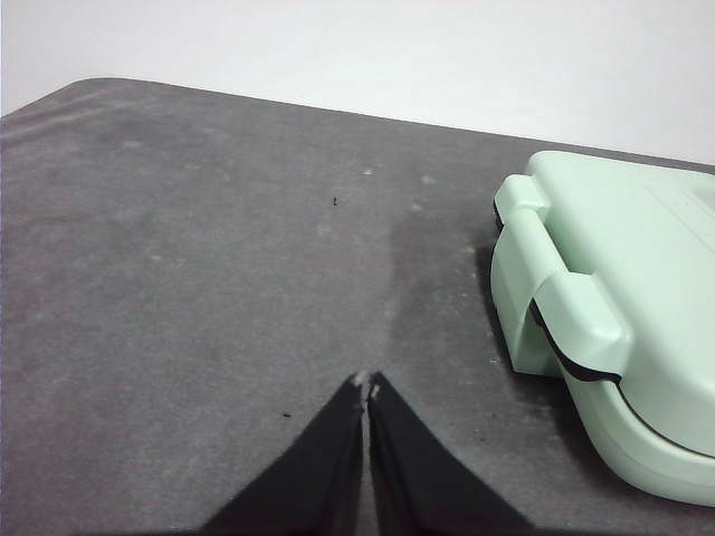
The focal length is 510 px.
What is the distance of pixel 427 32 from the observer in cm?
63.9

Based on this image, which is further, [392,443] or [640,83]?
[640,83]

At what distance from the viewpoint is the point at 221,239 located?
1.259 feet

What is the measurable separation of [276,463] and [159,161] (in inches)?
18.14

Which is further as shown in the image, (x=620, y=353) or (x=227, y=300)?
(x=227, y=300)

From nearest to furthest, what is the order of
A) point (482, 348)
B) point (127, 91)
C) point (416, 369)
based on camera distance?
point (416, 369), point (482, 348), point (127, 91)

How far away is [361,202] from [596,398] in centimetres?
28.5

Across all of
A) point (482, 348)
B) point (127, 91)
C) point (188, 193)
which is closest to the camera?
point (482, 348)

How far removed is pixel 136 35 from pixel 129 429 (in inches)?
22.95

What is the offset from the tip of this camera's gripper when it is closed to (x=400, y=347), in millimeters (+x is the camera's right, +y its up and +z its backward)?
(20, -19, -185)

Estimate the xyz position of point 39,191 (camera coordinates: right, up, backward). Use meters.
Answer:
(-0.261, 0.062, -0.407)

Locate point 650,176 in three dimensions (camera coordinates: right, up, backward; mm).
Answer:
(204, 66, -365)

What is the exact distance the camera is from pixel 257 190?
461 mm

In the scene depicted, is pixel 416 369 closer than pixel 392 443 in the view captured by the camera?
No

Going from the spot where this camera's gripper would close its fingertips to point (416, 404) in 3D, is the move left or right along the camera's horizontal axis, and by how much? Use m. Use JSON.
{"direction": "right", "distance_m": 0.026}

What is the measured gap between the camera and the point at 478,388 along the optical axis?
0.949 ft

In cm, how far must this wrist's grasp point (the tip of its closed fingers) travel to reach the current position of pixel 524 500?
15.3

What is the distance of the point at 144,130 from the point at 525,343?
45.8 cm

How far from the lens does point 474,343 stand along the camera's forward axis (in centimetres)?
32.1

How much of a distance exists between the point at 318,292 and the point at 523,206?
14.6cm

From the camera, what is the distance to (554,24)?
0.628 meters

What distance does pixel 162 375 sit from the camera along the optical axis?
0.266m

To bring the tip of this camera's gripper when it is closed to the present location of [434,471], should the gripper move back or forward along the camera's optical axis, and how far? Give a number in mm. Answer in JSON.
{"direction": "back", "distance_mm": 45}

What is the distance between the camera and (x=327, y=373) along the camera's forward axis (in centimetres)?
28.4

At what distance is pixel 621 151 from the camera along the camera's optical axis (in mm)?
711

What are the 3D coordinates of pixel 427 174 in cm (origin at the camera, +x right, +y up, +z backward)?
(6.6, 10.1, -54.5)

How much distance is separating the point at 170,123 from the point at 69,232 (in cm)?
25.0
